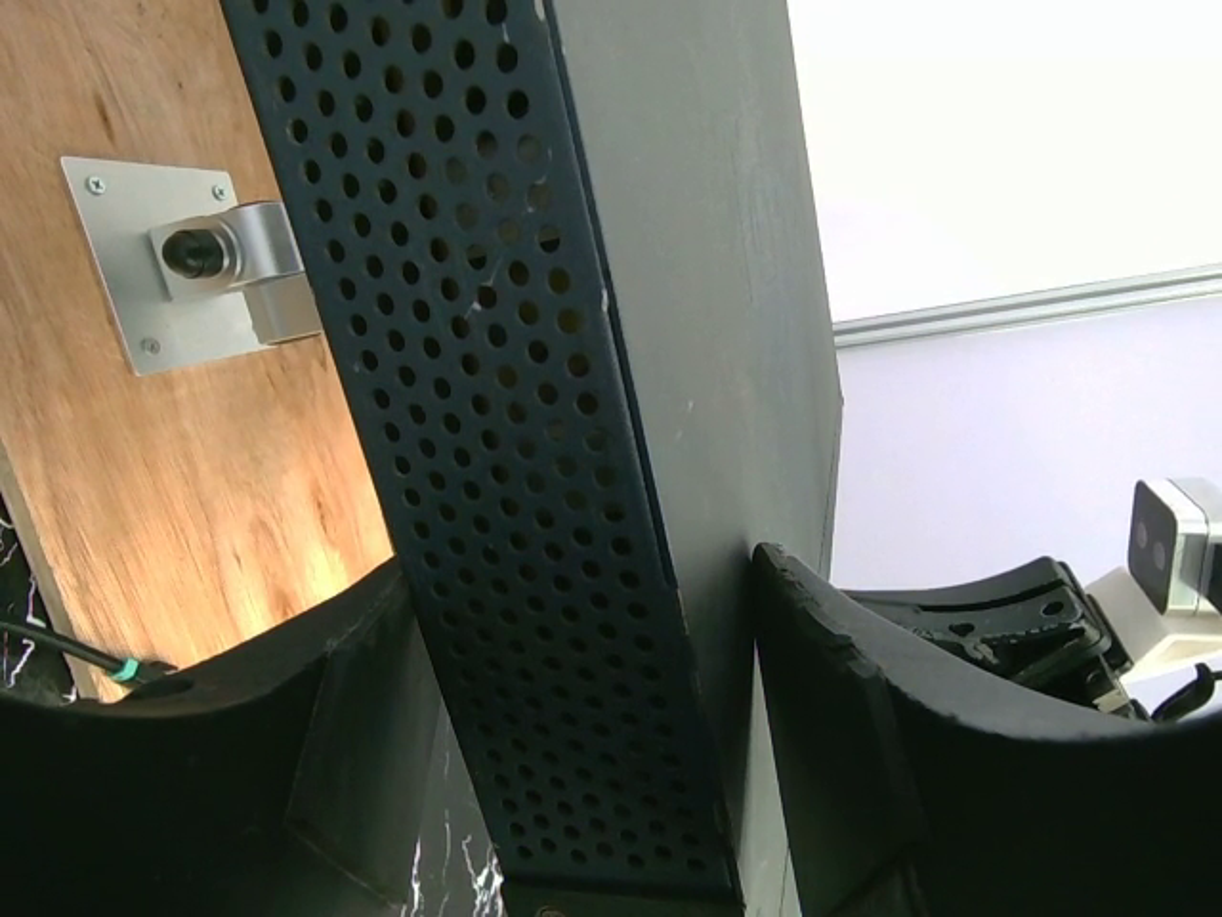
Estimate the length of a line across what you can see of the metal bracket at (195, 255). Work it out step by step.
True size ≈ 10.0 cm
Opposite edges: (165, 166), (229, 356)
Size in pixels = √((229 - 165)² + (356 - 166)²) = 200 px
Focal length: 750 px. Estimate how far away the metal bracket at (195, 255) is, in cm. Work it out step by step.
Distance = focal length × true size / size in pixels = 750 × 10.0 / 200 = 37.5 cm
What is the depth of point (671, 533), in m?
0.098
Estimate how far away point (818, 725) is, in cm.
10.5
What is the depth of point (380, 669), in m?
0.099
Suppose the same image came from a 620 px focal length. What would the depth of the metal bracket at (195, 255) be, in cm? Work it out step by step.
Distance = focal length × true size / size in pixels = 620 × 10.0 / 200 = 31.0 cm
